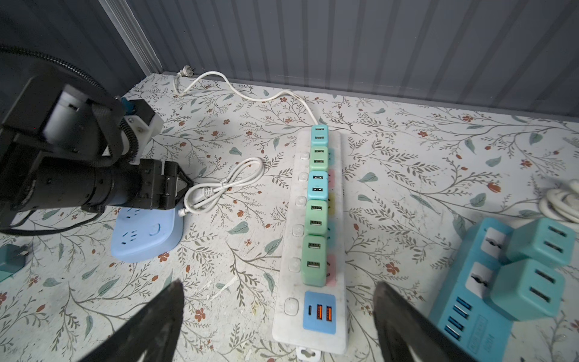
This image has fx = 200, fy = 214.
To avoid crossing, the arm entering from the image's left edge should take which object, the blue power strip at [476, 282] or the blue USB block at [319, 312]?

The blue USB block.

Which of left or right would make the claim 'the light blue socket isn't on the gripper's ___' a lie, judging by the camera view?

Left.

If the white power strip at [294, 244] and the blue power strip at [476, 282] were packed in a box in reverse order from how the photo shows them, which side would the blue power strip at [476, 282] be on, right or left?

Left.

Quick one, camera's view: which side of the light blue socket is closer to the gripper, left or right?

Right.

